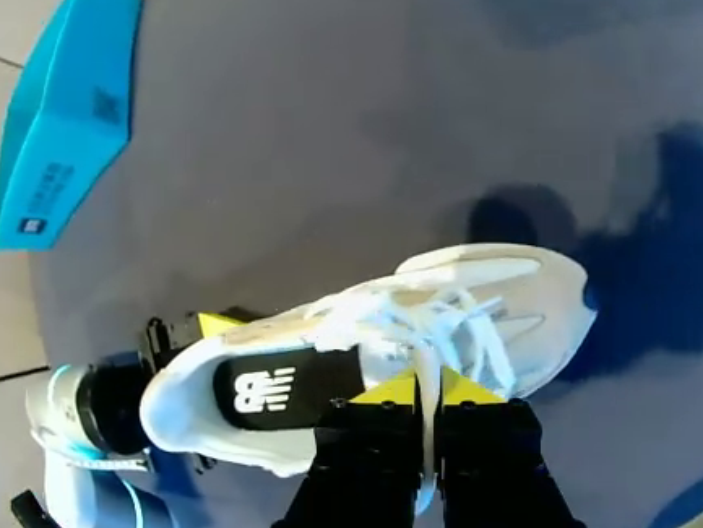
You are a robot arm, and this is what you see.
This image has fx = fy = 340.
For this image, determine the depth of the point at (554, 54). (in mm)
184
For this image, determine the depth of the point at (330, 210). (in mm)
249
For this image, determine the depth of the point at (702, 307). (in mm)
152
For this image, determine the depth of the point at (307, 395). (in mm)
220
For this image, determine the depth of the point at (424, 343). (in mm)
116
For this image, determine the depth of the point at (646, 229). (in mm)
170
